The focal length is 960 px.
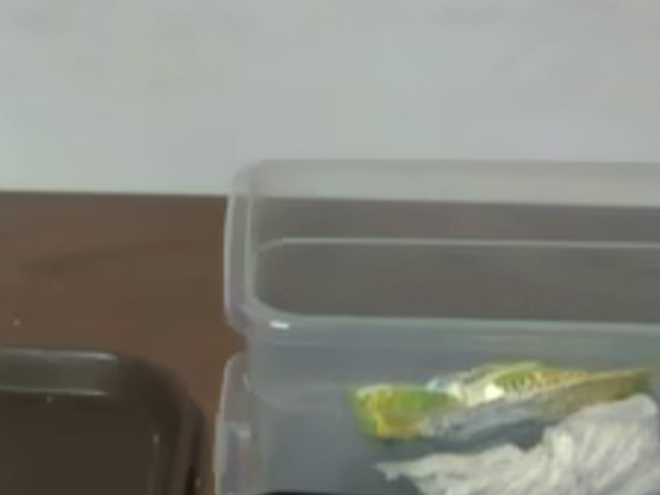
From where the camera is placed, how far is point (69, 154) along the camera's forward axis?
23.81 inches

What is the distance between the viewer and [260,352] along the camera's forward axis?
0.283m

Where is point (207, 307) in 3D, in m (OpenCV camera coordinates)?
(-0.064, 0.031, 0.487)

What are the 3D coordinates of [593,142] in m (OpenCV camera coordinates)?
(0.156, -0.061, 0.617)

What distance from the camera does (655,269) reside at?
1.339 feet

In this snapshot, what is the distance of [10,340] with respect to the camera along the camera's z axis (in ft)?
1.471

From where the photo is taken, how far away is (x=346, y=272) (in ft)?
1.293

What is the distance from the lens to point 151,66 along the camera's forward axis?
0.583m

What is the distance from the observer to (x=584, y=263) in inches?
15.93

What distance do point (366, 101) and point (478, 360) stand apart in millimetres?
279

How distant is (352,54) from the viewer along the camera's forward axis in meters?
0.585

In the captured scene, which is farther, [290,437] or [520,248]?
[520,248]

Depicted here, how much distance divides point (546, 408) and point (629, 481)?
0.038m

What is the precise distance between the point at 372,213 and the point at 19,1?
29.9 centimetres

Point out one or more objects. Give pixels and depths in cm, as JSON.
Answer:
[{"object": "white crumpled paper", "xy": [540, 469], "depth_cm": 34.2}]

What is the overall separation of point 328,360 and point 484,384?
9.9cm
